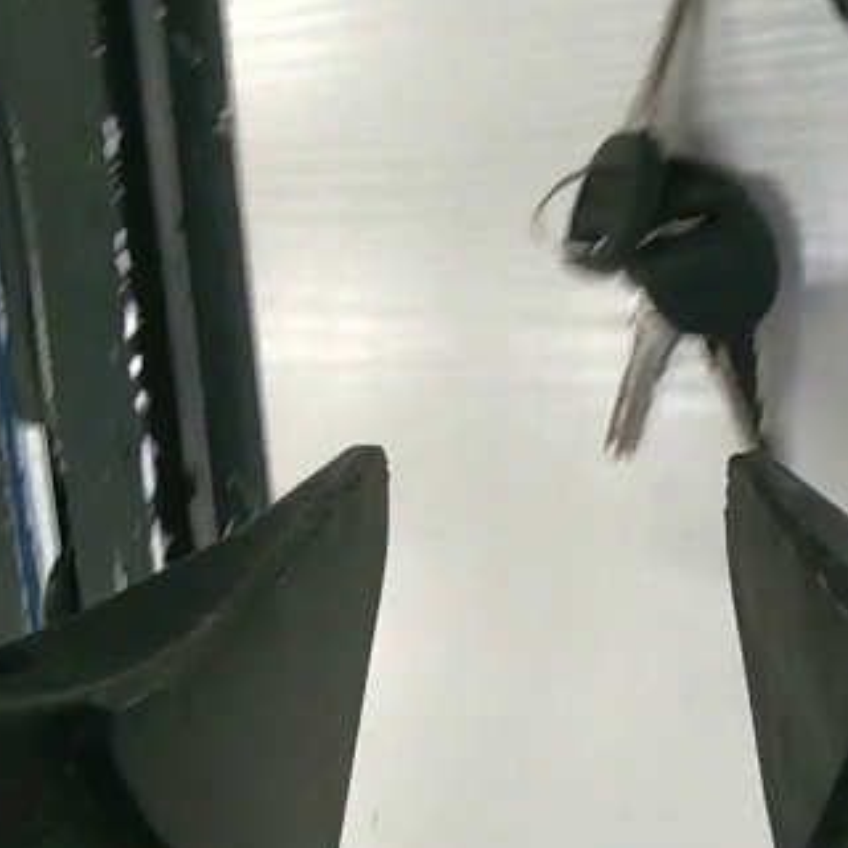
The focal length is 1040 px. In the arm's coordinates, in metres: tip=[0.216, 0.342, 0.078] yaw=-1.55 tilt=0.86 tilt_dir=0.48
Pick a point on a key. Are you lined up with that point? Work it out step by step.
Key: at (613, 215)
Where the gripper would land if lowered vertically: (712, 402)
Offset right in the image ~ -0.012 m
Offset up in the image ~ 0.037 m
Image right, in the arm's axes = (cos(yaw), sin(yaw)) = (cos(-1.55), sin(-1.55)) = (0.021, -1.000)
Image up, in the arm's axes = (-sin(yaw), cos(yaw)) = (1.000, 0.021)
Move = offset right * image right + offset up * image up = -0.012 * (0.021, -1.000) + 0.037 * (1.000, 0.021) = (0.037, 0.013) m
New position = tip + move = (0.216, 0.342) + (0.037, 0.013) = (0.253, 0.355) m
Distance to move = sqrt(0.037**2 + 0.013**2) = 0.039 m
Lined up (within 0.02 m)? 0.039 >= 0.02, so no
